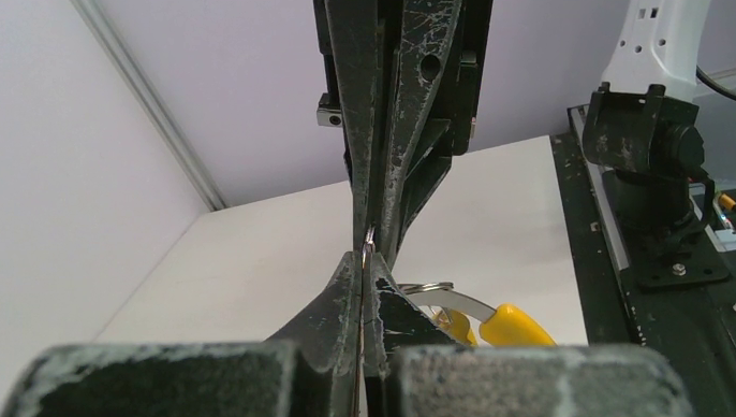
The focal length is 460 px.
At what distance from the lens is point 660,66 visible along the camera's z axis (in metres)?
0.376

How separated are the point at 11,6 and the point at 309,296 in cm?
62.2

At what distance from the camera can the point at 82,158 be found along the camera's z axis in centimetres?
75.5

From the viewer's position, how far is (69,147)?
2.420ft

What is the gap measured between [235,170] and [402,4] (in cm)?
85.1

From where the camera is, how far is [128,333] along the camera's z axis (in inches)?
27.69

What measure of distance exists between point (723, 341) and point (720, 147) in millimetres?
284

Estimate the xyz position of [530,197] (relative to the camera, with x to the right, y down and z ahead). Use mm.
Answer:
(210, -15, 596)

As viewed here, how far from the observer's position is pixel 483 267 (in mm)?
524

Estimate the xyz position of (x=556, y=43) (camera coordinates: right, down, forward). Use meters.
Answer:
(0.283, -0.248, 0.692)

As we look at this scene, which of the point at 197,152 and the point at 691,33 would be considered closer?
the point at 691,33

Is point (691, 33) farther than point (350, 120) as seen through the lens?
Yes

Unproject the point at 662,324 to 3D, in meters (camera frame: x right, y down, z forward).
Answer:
(0.244, 0.096, 0.379)

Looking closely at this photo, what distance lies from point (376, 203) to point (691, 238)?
40.0cm

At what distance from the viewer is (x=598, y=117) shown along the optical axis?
16.54 inches

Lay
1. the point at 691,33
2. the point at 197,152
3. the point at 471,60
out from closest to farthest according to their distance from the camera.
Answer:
the point at 471,60
the point at 691,33
the point at 197,152

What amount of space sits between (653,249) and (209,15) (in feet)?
2.434

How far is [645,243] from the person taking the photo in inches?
17.48

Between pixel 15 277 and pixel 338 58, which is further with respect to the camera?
pixel 15 277

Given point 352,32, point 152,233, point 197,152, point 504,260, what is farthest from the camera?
point 197,152

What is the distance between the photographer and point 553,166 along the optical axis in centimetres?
63.5

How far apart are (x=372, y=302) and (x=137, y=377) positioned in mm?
71

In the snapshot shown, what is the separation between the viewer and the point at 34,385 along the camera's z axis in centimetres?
3.2
